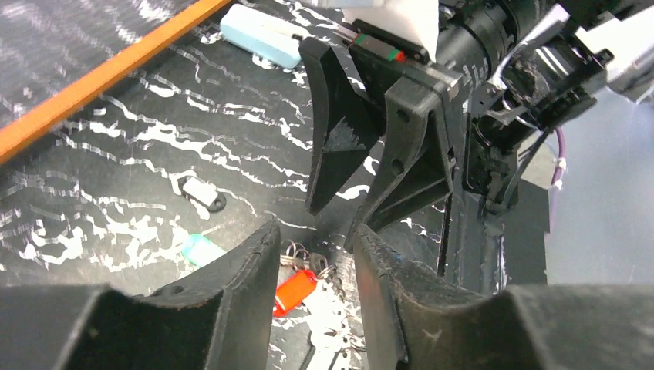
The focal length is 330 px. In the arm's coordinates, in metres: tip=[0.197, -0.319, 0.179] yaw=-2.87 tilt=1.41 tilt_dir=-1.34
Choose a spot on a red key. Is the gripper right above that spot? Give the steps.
Red key: pixel (296, 288)
Going straight down, the gripper lands at: (273, 301)
Offset right in the picture ~ 0.018 m
Offset up in the picture ~ 0.008 m
Picture right, in the arm's axes = (cos(yaw), sin(yaw)) = (cos(-2.87), sin(-2.87)) = (-0.963, -0.268)
Picture up, in the arm's axes = (-sin(yaw), cos(yaw)) = (0.268, -0.963)
Move = offset right * picture right + offset up * picture up = 0.018 * (-0.963, -0.268) + 0.008 * (0.268, -0.963) = (-0.015, -0.013) m
New position = tip + move = (0.197, -0.319) + (-0.015, -0.013) = (0.182, -0.332) m
Length of the move = sqrt((-0.015)**2 + (-0.013)**2) = 0.01985 m
Lined up (within 0.02 m)? 0.01985 < 0.02, so yes
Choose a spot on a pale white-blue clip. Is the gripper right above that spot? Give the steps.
Pale white-blue clip: pixel (262, 34)
Going straight down, the gripper lands at: (273, 301)
Offset right in the picture ~ -0.039 m
Offset up in the picture ~ 0.303 m
Picture right, in the arm's axes = (cos(yaw), sin(yaw)) = (cos(-2.87), sin(-2.87)) = (-0.963, -0.268)
Picture up, in the arm's axes = (-sin(yaw), cos(yaw)) = (0.268, -0.963)
Move = offset right * picture right + offset up * picture up = -0.039 * (-0.963, -0.268) + 0.303 * (0.268, -0.963) = (0.119, -0.281) m
New position = tip + move = (0.197, -0.319) + (0.119, -0.281) = (0.316, -0.600) m
Length of the move = sqrt(0.119**2 + (-0.281)**2) = 0.305 m
Lined up (within 0.02 m)? 0.305 >= 0.02, so no
